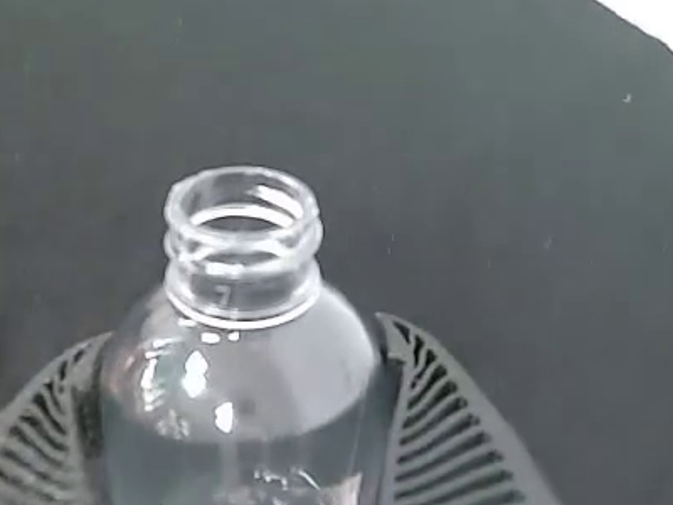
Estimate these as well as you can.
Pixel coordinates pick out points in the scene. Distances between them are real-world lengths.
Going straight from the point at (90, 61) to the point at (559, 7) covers 8.4in.
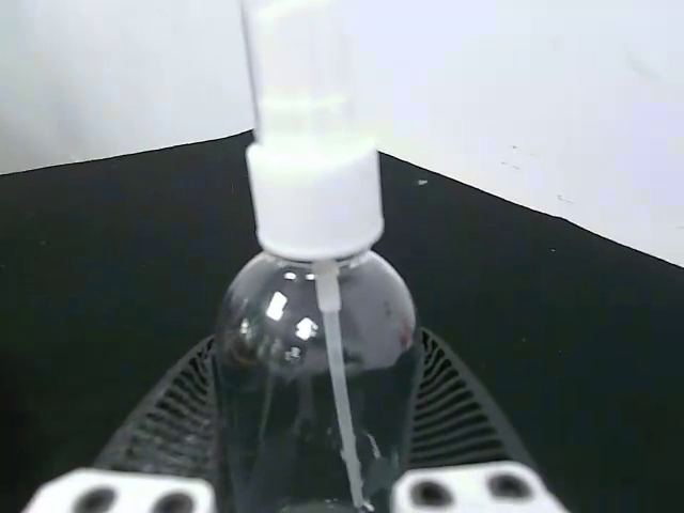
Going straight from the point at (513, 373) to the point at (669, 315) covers 3.7in.
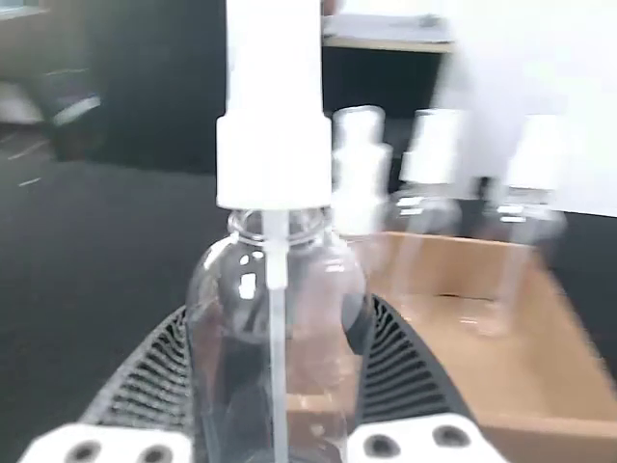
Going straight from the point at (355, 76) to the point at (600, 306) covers 52.4in.
